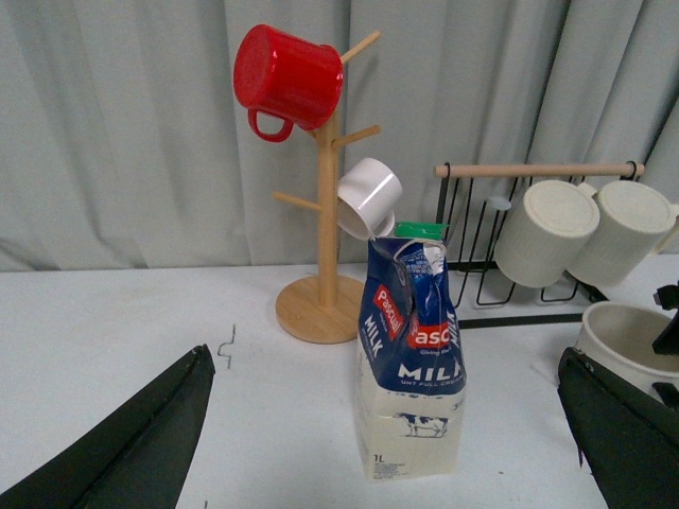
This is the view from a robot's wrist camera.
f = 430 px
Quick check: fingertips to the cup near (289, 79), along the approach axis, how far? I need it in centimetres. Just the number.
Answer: 28.5
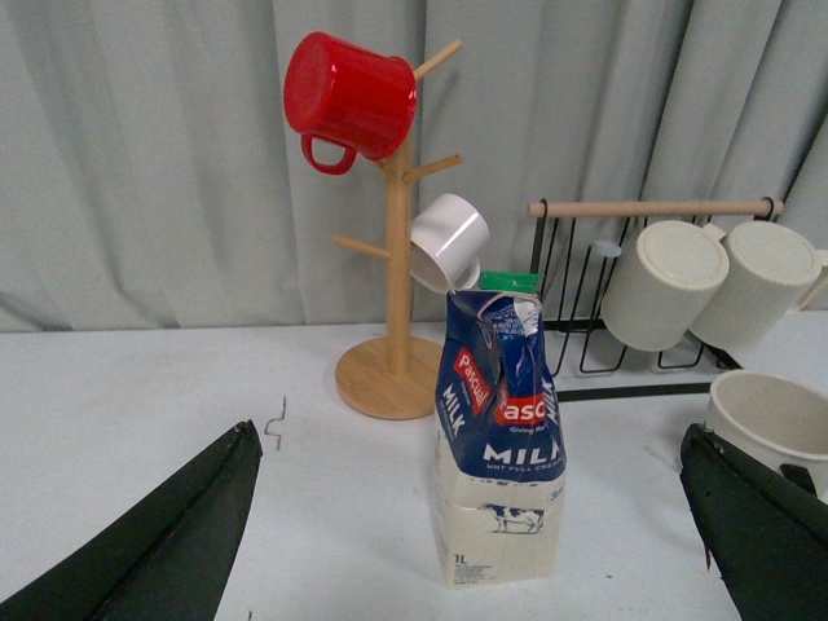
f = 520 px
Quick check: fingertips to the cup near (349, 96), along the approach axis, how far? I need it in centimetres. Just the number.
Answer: 28.6
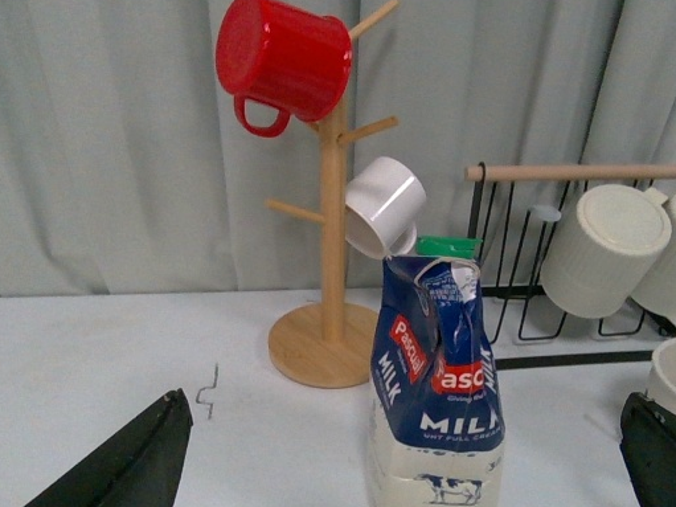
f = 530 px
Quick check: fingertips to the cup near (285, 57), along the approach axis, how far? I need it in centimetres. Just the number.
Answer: 28.6
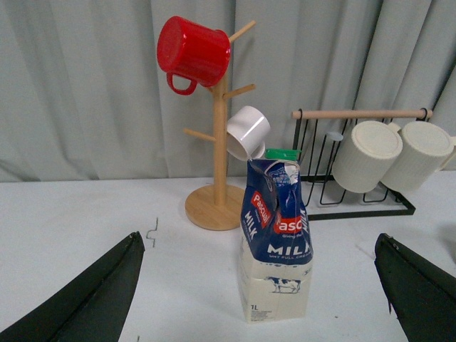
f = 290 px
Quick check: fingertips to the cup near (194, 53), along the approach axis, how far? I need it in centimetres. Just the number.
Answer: 28.5
